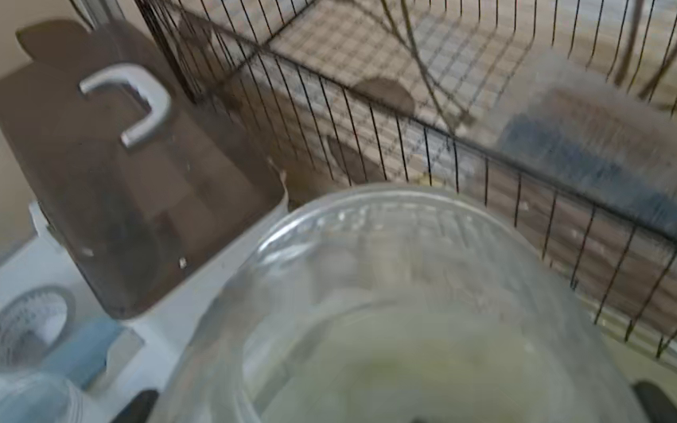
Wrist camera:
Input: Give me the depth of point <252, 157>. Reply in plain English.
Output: The depth of point <252, 157> is 0.534 meters.
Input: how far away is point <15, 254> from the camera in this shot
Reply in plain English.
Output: The distance from the camera to point <15, 254> is 0.783 meters.
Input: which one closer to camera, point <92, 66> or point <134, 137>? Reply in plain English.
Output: Weighing point <92, 66> against point <134, 137> for camera distance, the nearer is point <134, 137>.
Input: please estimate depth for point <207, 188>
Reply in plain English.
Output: The camera sees point <207, 188> at a depth of 0.523 meters.
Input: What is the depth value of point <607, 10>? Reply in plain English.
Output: The camera's distance to point <607, 10> comes out to 0.297 meters.
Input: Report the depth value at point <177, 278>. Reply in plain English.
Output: From the viewpoint of this photo, point <177, 278> is 0.522 meters away.
